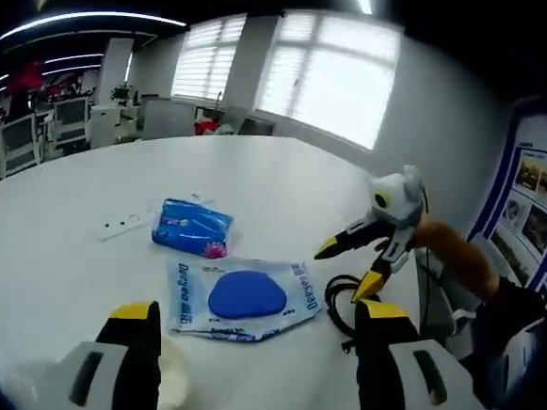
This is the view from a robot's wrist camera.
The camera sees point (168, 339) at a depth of 169mm.
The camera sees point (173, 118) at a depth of 1503mm.
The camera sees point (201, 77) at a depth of 2922mm.
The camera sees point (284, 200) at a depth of 586mm.
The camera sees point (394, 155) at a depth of 1814mm.
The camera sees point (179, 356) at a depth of 156mm.
